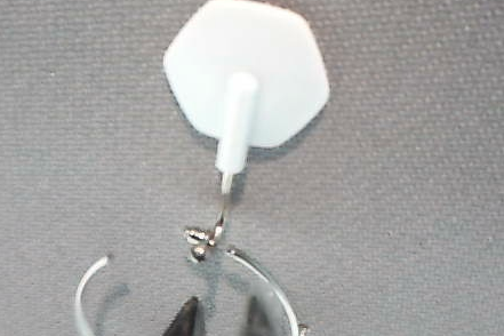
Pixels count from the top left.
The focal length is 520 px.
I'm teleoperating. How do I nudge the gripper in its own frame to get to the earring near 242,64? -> Right by 0.002 m, up by 0.035 m and forward by 0.028 m
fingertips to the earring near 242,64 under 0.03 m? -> Nope
